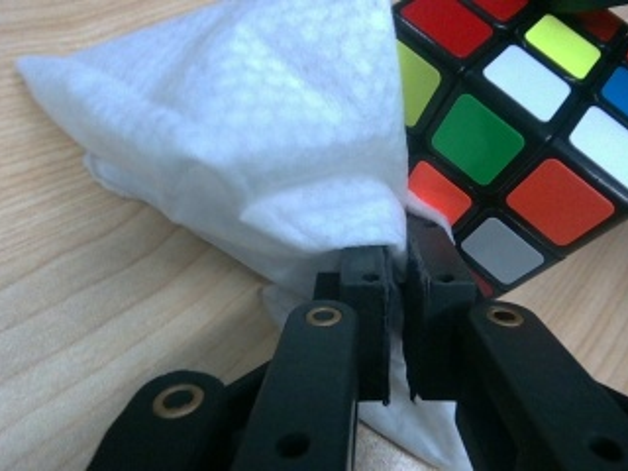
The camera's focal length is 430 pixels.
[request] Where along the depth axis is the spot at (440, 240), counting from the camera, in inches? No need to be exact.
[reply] It's 3 in away.
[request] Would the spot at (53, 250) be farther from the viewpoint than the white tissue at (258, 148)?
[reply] Yes
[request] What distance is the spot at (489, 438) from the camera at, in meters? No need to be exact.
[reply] 0.06 m or so.
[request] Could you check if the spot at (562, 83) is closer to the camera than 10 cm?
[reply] Yes
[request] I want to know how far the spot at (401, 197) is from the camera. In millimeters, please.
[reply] About 86 mm from the camera.
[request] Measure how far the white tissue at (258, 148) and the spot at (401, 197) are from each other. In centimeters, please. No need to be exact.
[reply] Looks like 3 cm.
